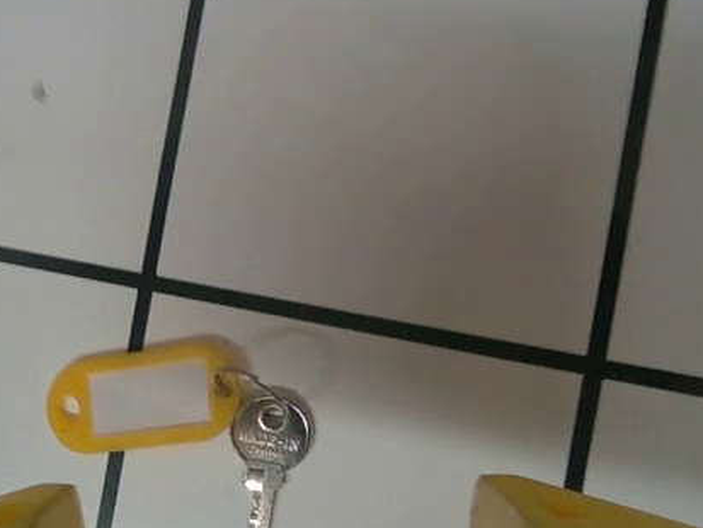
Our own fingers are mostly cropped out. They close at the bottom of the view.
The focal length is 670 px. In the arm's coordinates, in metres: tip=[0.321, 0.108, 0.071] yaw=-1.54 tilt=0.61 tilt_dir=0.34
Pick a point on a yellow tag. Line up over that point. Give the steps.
Yellow tag: at (145, 399)
Going straight down, the gripper lands at: (326, 451)
Offset right in the picture ~ -0.042 m
Offset up in the picture ~ 0.011 m
Picture right, in the arm's axes = (cos(yaw), sin(yaw)) = (cos(-1.54), sin(-1.54)) = (0.031, -1.000)
Picture up, in the arm's axes = (-sin(yaw), cos(yaw)) = (1.000, 0.031)
Move = offset right * picture right + offset up * picture up = -0.042 * (0.031, -1.000) + 0.011 * (1.000, 0.031) = (0.010, 0.042) m
Goal = tip + move = (0.321, 0.108) + (0.010, 0.042) = (0.331, 0.150) m
Length of the move = sqrt(0.010**2 + 0.042**2) = 0.043 m
Lined up before moving (within 0.02 m)? 0.043 >= 0.02, so no
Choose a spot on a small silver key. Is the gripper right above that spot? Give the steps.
Small silver key: at (262, 476)
Going straight down, the gripper lands at: (326, 451)
Offset right in the picture ~ -0.014 m
Offset up in the picture ~ -0.006 m
Picture right, in the arm's axes = (cos(yaw), sin(yaw)) = (cos(-1.54), sin(-1.54)) = (0.031, -1.000)
Picture up, in the arm's axes = (-sin(yaw), cos(yaw)) = (1.000, 0.031)
Move = offset right * picture right + offset up * picture up = -0.014 * (0.031, -1.000) + (-0.006) * (1.000, 0.031) = (-0.006, 0.014) m
Goal = tip + move = (0.321, 0.108) + (-0.006, 0.014) = (0.315, 0.122) m
Length of the move = sqrt((-0.006)**2 + 0.014**2) = 0.015 m
Lined up (within 0.02 m)? 0.015 < 0.02, so yes
